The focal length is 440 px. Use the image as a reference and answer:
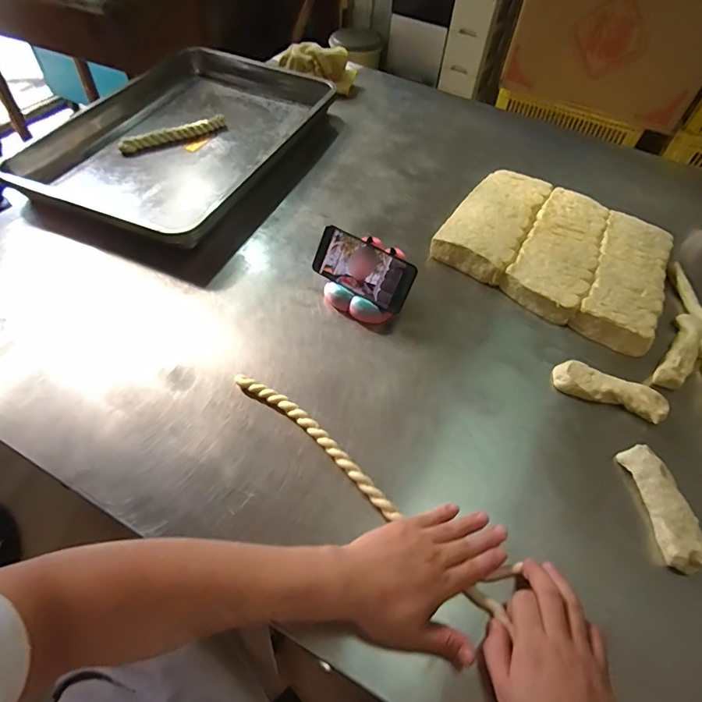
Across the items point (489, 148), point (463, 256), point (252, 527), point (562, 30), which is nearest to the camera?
point (252, 527)

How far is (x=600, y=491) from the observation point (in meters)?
0.54

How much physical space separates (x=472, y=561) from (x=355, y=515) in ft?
0.43

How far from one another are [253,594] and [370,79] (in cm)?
120.0

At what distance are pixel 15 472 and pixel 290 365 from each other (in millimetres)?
1012

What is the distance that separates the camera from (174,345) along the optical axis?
65.4cm

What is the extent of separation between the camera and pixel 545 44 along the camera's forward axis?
1815 millimetres

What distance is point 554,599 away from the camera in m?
0.41

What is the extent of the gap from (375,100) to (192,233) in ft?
2.25

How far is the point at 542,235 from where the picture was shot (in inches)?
29.59

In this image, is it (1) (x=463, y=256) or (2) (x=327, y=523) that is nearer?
(2) (x=327, y=523)

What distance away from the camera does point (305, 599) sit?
38.8 cm

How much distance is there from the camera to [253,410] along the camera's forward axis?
56.6 centimetres

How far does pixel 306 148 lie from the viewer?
0.97 m

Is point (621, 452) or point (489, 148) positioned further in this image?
point (489, 148)

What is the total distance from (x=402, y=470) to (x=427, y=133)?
82.5 centimetres

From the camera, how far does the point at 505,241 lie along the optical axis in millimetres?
738

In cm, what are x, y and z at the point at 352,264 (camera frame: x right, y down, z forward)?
(0.2, -13.2, 67.2)

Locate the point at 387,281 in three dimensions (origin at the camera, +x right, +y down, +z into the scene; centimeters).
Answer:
(5.3, -10.1, 64.5)

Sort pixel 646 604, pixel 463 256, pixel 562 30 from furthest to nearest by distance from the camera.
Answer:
pixel 562 30 > pixel 463 256 > pixel 646 604

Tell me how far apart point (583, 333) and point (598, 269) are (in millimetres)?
114

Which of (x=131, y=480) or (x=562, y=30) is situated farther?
(x=562, y=30)

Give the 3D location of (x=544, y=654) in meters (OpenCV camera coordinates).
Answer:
(0.164, 0.258, 0.375)
